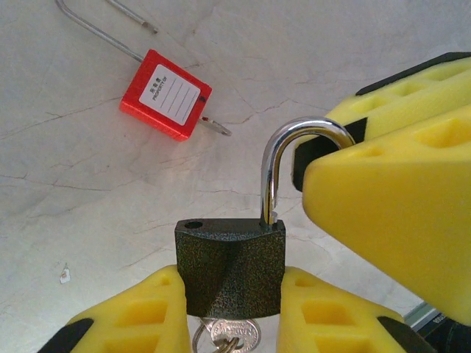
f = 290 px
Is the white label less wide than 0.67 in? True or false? False
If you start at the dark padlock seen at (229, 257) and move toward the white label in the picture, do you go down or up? up
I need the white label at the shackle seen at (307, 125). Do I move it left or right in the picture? right
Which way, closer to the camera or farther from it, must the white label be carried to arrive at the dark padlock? closer
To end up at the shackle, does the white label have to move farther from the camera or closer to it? closer
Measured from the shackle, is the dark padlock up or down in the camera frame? down
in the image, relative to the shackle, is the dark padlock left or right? left
